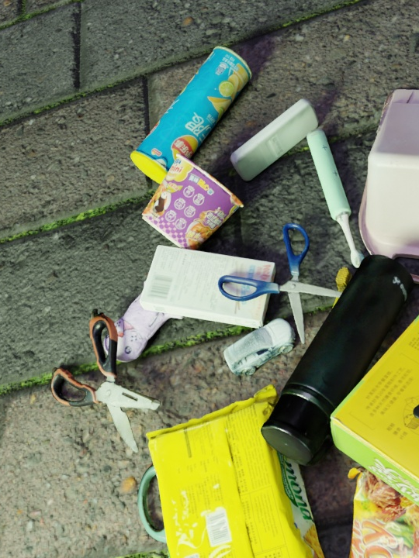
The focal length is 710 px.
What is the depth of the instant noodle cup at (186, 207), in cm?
94.2
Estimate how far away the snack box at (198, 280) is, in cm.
89.6
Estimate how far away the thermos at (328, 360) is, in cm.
77.2
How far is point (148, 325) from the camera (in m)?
0.896
